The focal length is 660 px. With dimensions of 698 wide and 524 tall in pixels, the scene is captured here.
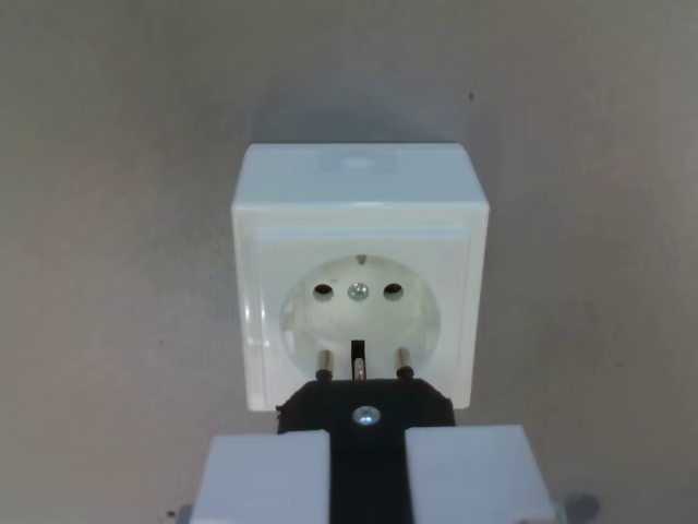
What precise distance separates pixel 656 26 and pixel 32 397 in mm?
230

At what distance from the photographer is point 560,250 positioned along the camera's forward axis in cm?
21.2

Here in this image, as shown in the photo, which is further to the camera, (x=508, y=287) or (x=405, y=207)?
(x=508, y=287)

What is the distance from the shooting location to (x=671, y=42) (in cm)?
18.4

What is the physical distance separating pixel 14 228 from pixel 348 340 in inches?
4.31

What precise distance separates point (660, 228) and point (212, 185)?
14.0 centimetres

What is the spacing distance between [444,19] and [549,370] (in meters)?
0.124

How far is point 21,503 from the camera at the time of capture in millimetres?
255

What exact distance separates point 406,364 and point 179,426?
11.0 cm

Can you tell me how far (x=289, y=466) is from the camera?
102 mm

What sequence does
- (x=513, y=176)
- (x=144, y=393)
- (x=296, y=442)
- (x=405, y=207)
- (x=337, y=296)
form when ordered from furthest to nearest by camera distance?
(x=144, y=393) → (x=513, y=176) → (x=337, y=296) → (x=405, y=207) → (x=296, y=442)

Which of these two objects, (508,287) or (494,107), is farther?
(508,287)

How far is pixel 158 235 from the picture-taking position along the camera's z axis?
206 mm

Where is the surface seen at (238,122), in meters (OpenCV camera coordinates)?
(-0.034, -0.042, 0.191)

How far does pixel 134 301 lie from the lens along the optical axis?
0.216m

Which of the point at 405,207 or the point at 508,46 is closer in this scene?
the point at 405,207

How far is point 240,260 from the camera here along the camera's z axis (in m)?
0.157

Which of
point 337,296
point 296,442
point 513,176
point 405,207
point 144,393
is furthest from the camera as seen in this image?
point 144,393

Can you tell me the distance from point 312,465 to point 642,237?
151 millimetres

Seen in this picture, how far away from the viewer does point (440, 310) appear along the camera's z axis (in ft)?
0.540

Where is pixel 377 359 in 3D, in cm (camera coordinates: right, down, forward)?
(0.6, 2.5, 18.2)

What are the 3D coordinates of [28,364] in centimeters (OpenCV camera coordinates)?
(-11.1, 3.2, 22.6)

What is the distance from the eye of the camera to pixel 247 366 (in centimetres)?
17.2
